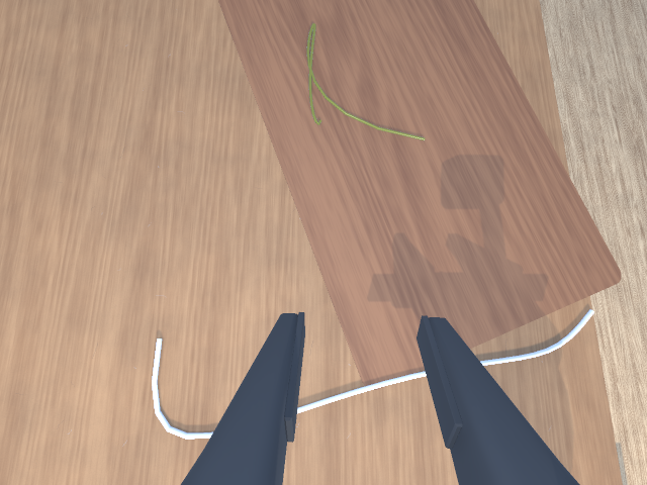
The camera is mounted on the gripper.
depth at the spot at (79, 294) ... 28.7 centimeters
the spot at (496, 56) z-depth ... 37.9 centimeters
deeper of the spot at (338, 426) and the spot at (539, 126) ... The spot at (539, 126)
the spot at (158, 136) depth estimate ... 32.4 centimeters
